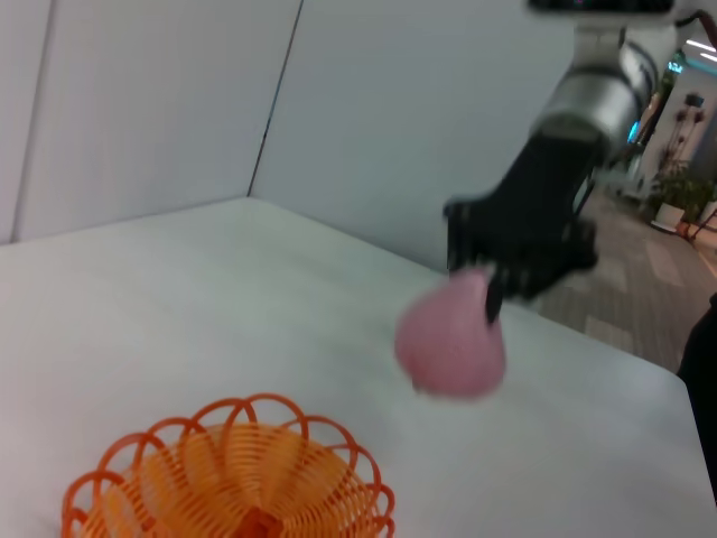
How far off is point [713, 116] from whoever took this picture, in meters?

4.334 m, roughly.

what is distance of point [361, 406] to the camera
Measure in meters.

Point [361, 406] sits about 0.480 m away.

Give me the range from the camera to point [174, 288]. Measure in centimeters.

It's roughly 56.3 cm from the lens.

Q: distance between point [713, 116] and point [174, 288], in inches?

Roughly 180.8 in in a straight line.

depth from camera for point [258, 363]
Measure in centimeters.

Depth: 49.1 cm.

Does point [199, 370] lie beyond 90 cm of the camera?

no

